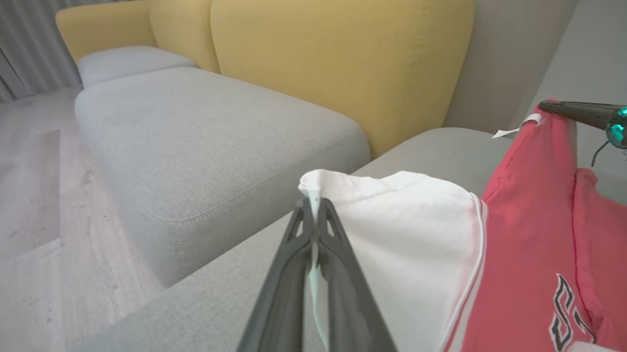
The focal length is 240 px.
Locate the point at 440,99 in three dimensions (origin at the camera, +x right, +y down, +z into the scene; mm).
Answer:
(363, -252, 679)

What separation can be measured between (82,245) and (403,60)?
3.569ft

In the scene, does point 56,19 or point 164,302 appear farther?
point 56,19

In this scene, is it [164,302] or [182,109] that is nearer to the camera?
[164,302]

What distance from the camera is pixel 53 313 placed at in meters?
0.574

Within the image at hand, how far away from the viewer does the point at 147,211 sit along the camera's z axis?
39.4 cm

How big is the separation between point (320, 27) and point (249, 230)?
59.7 centimetres

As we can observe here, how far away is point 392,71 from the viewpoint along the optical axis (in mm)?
566

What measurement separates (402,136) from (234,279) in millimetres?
579

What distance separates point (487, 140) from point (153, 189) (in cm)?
65.2

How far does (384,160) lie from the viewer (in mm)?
454

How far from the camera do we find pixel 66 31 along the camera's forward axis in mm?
1657

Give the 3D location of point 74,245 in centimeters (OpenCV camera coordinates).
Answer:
(-77.3, 18.9, 73.9)

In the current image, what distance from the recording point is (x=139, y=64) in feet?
4.310

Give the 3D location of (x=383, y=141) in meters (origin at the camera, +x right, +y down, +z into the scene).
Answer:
(0.196, -0.130, 0.673)

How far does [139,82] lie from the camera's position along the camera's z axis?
35.16 inches

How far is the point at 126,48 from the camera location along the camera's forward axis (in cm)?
176.1

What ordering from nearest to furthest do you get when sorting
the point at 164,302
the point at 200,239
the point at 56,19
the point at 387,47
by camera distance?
the point at 164,302
the point at 200,239
the point at 387,47
the point at 56,19

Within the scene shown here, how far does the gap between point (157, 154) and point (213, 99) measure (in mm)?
293

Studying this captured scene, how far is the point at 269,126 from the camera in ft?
1.830

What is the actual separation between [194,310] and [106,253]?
719 mm

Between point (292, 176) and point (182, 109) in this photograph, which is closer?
point (292, 176)

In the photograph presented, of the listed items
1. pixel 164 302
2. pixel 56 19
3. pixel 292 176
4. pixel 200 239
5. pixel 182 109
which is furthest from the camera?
pixel 56 19
